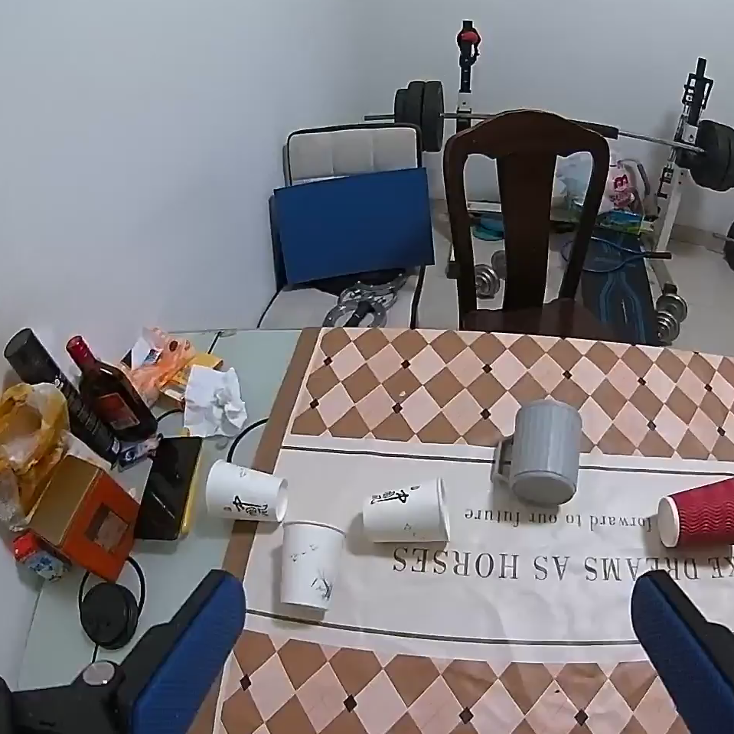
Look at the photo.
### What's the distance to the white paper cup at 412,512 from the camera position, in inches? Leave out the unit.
20.3

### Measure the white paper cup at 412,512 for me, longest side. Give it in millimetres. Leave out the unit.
98

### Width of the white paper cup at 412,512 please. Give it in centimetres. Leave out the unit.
6.2

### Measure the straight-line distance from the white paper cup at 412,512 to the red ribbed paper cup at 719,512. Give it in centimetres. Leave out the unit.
36.6

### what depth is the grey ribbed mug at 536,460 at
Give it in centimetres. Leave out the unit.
53.4

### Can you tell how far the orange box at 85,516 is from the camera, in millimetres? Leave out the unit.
457

